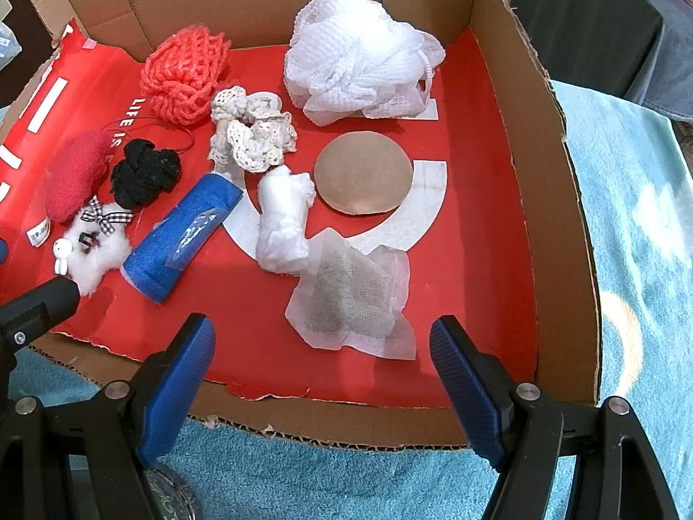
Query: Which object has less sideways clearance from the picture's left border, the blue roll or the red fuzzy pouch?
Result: the red fuzzy pouch
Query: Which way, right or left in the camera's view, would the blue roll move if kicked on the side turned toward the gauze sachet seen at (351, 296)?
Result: left
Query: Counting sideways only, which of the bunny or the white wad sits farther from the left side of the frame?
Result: the white wad
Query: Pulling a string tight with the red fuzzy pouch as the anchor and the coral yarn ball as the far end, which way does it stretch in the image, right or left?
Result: right
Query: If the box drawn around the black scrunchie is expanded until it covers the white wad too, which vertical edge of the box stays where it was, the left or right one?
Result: left
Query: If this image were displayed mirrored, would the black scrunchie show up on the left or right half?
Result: right
